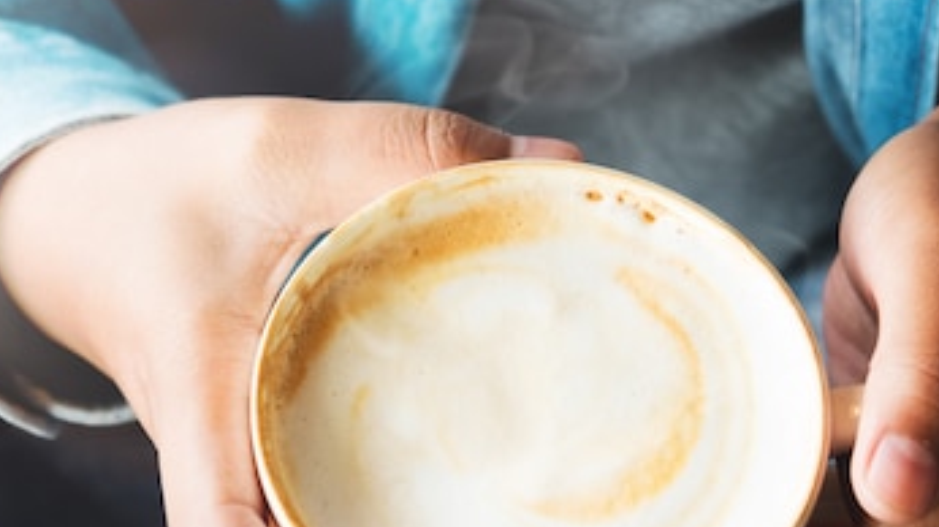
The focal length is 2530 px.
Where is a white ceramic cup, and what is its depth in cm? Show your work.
Position in the image: (538, 427)
Endpoints: (256, 389), (820, 471)
Span in the image = sqrt((820 - 256)**2 + (471 - 389)**2) = 570 px
True span ~ 10.6 cm
Distance from the camera = focal length * true span / span in the image = 2530 * 10.6 / 570 = 47.0 cm
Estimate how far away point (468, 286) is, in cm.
48.0
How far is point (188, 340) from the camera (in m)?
0.487
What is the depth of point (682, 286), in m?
0.479
